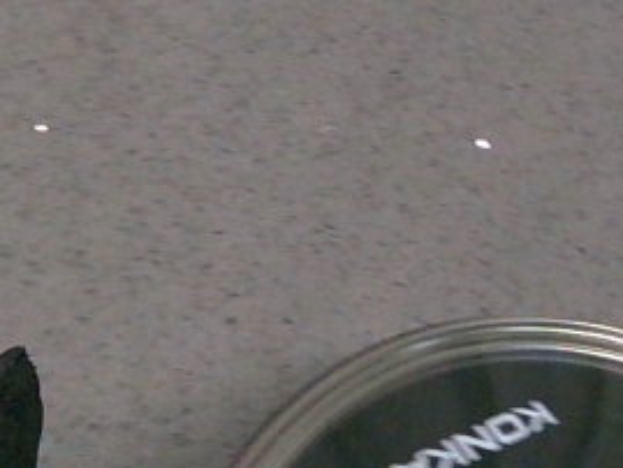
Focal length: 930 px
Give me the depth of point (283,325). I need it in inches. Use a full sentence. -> In camera coordinates, point (283,325) has a depth of 12 inches.
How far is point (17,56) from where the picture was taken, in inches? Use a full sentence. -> Looking through the camera, point (17,56) is about 14 inches away.
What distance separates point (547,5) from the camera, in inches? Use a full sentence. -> Measured from the camera, point (547,5) is 17 inches away.
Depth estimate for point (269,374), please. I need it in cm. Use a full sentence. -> In this image, the depth of point (269,374) is roughly 29 centimeters.
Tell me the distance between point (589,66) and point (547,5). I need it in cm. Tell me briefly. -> Straight-line distance, point (589,66) to point (547,5): 4 centimeters.
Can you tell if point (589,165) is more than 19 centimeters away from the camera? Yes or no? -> yes
